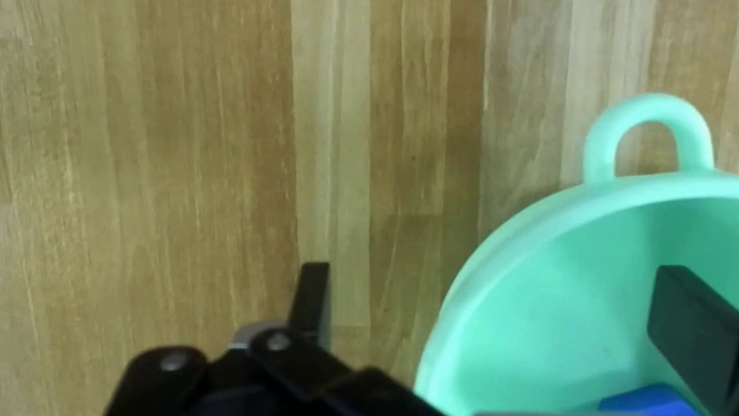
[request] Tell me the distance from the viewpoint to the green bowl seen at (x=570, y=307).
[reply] The green bowl seen at (x=570, y=307) sits about 22.8 centimeters away.
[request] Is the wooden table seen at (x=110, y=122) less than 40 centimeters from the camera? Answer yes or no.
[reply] yes
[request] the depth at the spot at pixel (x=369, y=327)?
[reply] 23.4 centimeters from the camera.
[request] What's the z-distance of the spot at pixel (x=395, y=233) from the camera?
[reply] Looks like 22.4 centimeters.
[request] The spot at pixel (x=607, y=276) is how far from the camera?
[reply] Maybe 22.4 centimeters.
